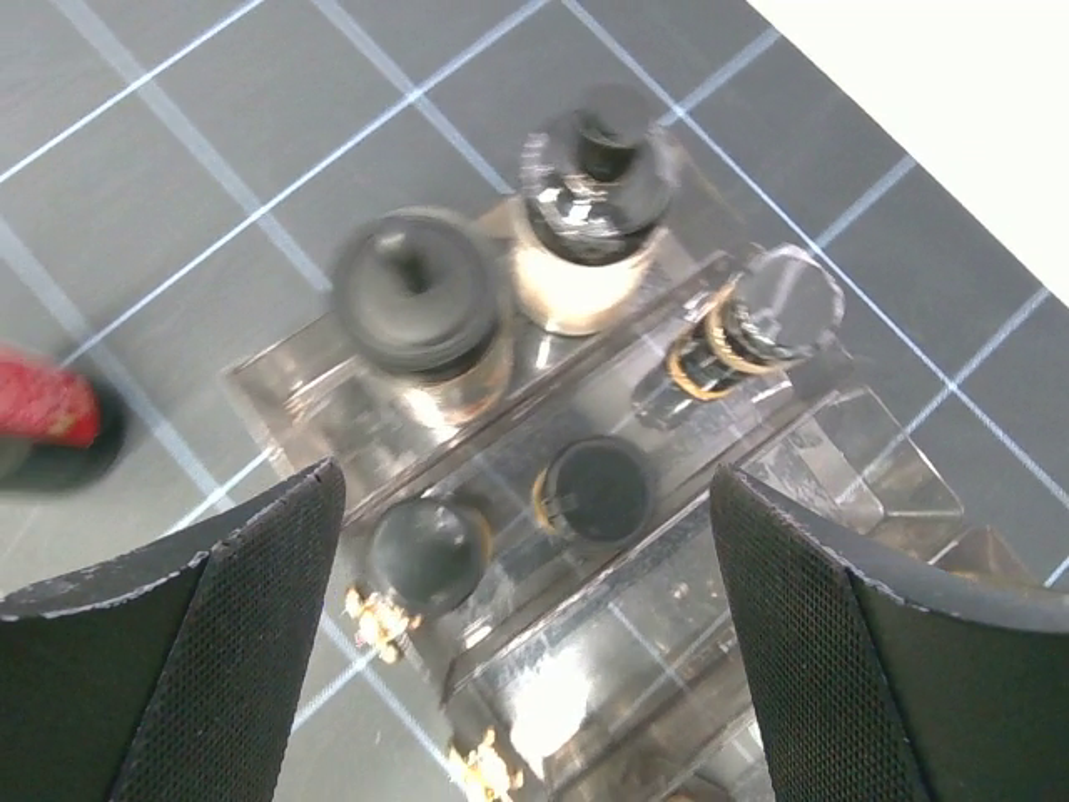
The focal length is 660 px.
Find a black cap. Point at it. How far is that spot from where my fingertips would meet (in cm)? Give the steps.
Where the fingertips would meet: at (524, 479), depth ~ 14.9 cm
Black cap: at (428, 555), depth ~ 21.9 cm
Forward = object depth - fingertip depth = 21.9 - 14.9 = 7.0 cm
Right of the fingertips ~ -3.4 cm
Down from the fingertips ~ 3.4 cm
Distance = sqrt(forward**2 + right**2 + down**2) = sqrt(7.0**2 + (-3.4)**2 + 3.4**2) = 8.5 cm
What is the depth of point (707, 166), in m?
0.366
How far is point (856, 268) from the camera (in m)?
0.360
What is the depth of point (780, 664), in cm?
10.8
